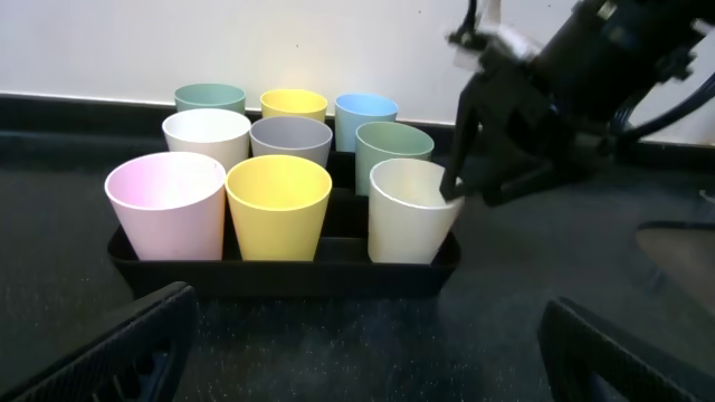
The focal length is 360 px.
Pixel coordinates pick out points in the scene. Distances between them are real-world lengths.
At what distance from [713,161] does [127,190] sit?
2.666 ft

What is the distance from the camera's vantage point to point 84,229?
320 millimetres

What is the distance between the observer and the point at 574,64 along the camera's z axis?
0.184 m

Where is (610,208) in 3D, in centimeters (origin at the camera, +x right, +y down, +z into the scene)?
(33.7, 0.8, 46.4)

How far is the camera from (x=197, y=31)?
41.2cm

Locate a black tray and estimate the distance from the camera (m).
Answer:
[279,274], 0.257 m

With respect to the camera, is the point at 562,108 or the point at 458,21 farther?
the point at 458,21

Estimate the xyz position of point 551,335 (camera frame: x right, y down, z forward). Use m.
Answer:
(0.048, 0.032, 0.086)

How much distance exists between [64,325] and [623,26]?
1.197 feet

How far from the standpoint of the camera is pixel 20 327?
0.771ft

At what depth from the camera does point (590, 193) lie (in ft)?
1.612

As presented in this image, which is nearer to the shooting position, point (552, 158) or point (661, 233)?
point (552, 158)

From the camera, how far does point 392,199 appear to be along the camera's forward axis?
0.250 metres

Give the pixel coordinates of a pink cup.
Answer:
[168,208]

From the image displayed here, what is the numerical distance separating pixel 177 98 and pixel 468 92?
0.290m

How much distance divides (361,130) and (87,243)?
0.262 meters

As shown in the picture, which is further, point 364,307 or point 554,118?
point 364,307

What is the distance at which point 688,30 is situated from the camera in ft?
0.515

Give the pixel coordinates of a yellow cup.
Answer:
[279,201]

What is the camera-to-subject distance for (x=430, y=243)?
0.880ft
